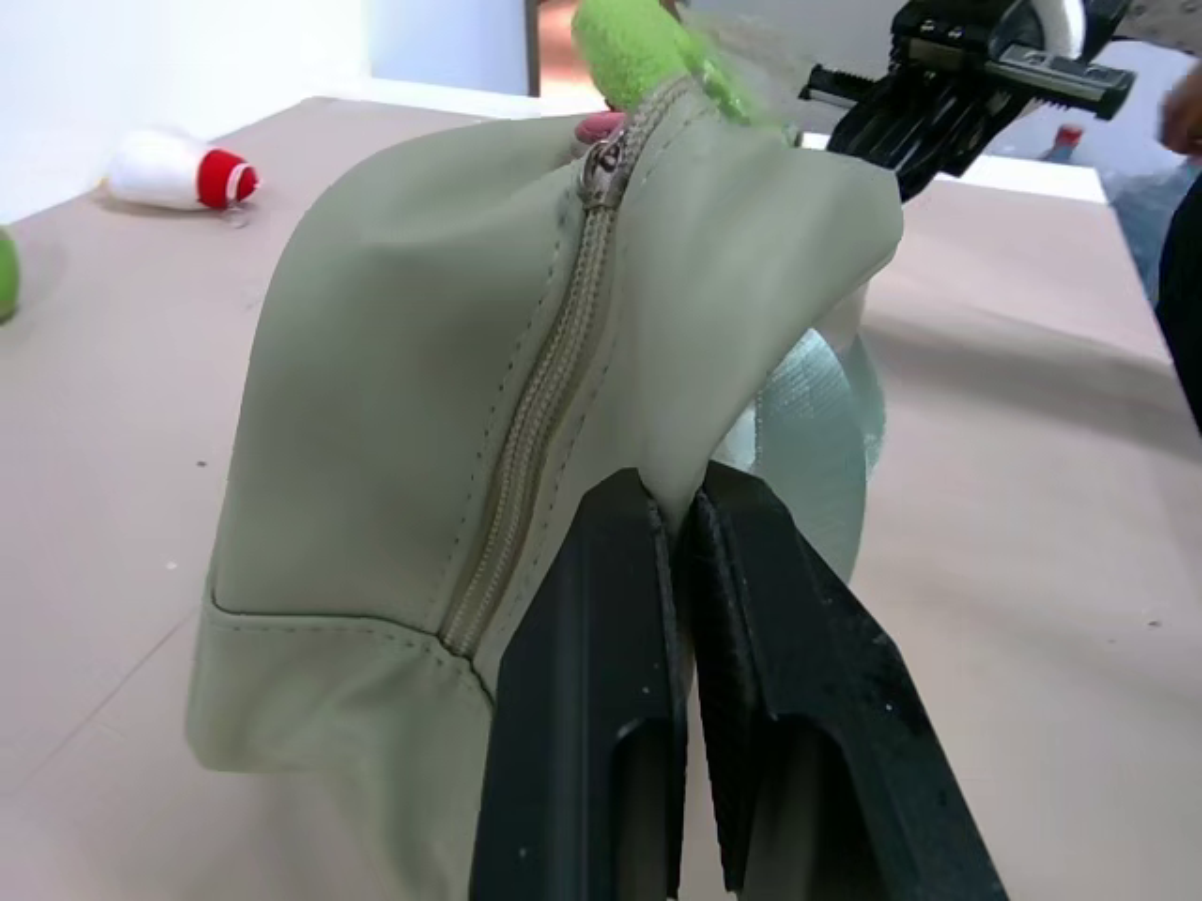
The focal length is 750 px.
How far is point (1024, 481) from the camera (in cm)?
34.0
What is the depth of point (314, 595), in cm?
12.9
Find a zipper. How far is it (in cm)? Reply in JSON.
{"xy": [566, 355], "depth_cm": 10.7}
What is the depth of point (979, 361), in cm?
41.8
